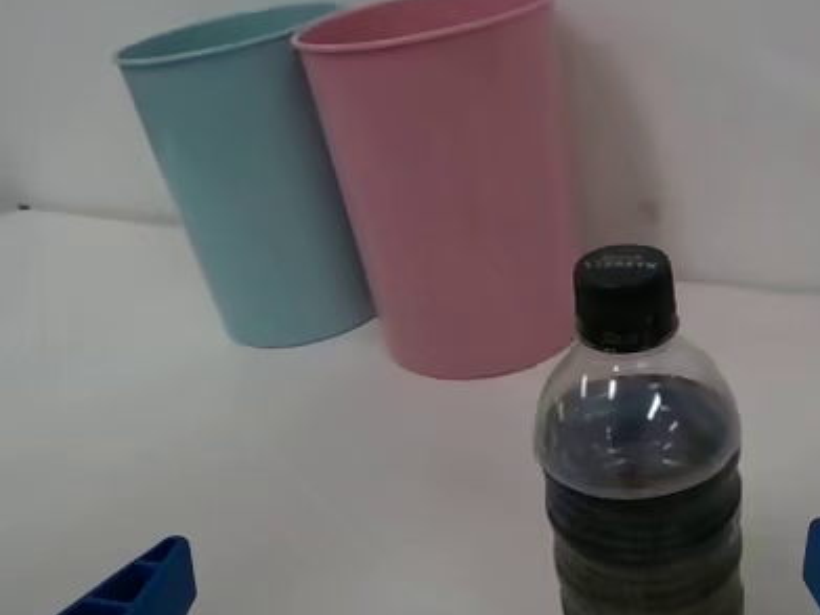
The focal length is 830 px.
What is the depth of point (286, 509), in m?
0.458
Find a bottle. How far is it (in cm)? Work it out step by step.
Pixel: (646, 544)
Edge pixels: (547, 489), (742, 485)
Span in pixels = √((742 − 547)² + (489 − 485)²) = 195 px
Actual span ≈ 6.5 cm
Depth = focal length × actual span / span in pixels = 830 × 6.5 / 195 = 27.7 cm
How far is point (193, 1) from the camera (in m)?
0.716
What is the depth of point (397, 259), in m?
0.511
